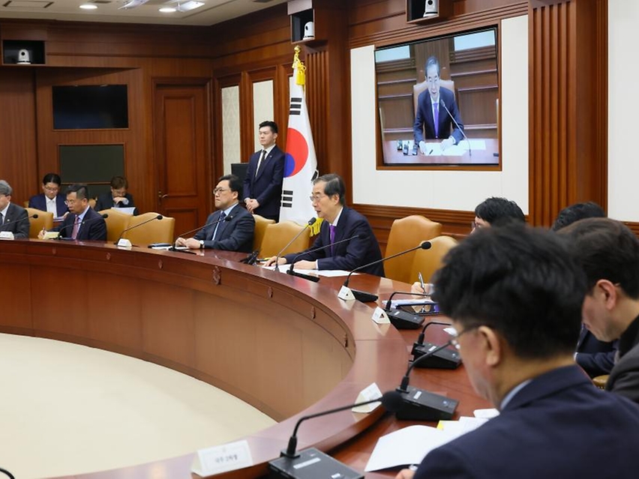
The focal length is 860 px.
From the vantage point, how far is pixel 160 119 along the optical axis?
9788 mm

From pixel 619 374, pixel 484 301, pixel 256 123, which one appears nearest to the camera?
pixel 484 301

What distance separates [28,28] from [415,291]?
6712 mm

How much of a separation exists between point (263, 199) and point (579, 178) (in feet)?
10.4

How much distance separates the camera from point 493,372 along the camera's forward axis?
3.86 feet

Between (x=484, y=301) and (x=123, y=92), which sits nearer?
(x=484, y=301)

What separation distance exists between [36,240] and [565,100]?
12.4ft

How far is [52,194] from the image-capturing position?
8.82m

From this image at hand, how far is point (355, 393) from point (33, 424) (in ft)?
8.47

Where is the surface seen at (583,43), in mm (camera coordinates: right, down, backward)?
(1603, -1195, -5227)

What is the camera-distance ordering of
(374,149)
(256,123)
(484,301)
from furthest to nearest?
(256,123)
(374,149)
(484,301)

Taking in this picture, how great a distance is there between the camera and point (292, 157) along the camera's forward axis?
7539 millimetres

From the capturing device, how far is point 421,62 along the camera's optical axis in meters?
6.72

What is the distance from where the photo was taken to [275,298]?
417cm

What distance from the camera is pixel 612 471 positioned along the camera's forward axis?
43.8 inches

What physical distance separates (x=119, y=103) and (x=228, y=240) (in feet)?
14.7

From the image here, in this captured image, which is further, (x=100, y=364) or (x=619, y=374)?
(x=100, y=364)

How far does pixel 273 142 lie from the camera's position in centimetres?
780

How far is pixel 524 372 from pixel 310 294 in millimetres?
2614

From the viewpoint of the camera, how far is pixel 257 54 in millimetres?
8946

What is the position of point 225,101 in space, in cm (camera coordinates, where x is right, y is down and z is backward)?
(-106, -156, -974)

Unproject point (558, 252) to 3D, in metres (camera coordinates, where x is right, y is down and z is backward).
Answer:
(0.32, 0.02, -1.16)

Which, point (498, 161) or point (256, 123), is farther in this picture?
point (256, 123)
